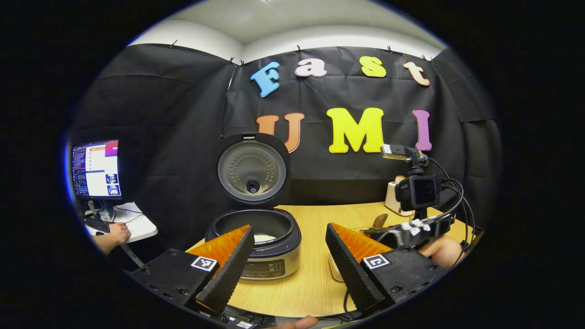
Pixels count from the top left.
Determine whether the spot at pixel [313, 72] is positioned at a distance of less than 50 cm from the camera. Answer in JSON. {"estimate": false}
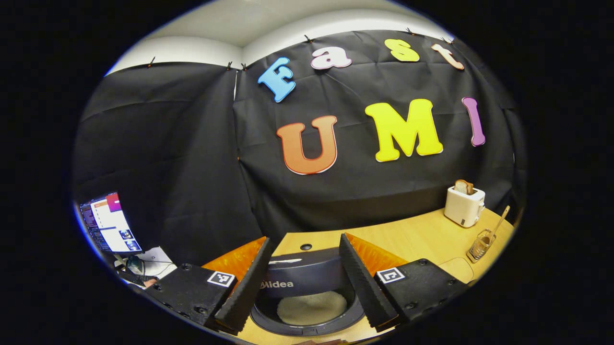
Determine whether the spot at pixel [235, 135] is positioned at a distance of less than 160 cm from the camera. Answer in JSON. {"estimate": true}
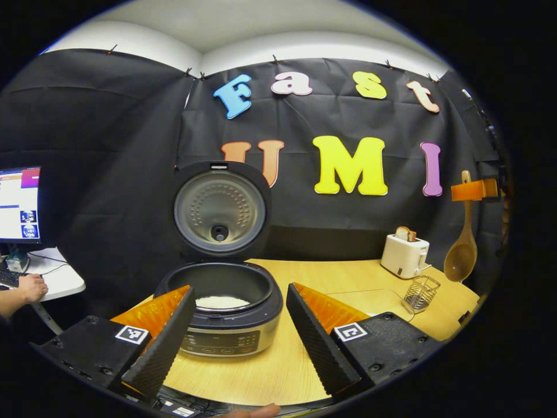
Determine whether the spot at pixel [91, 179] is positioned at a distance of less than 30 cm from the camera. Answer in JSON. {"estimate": false}
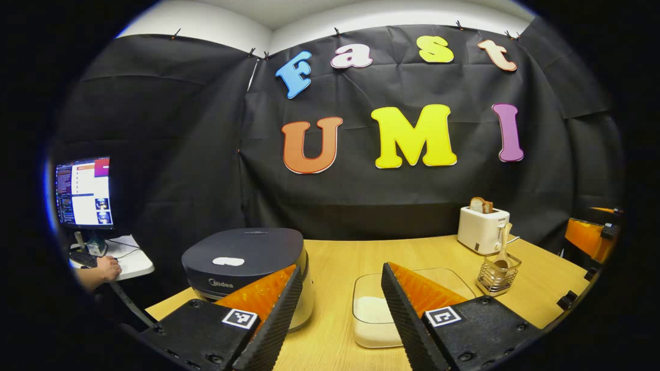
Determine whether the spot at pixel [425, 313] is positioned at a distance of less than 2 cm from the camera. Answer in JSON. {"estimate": false}
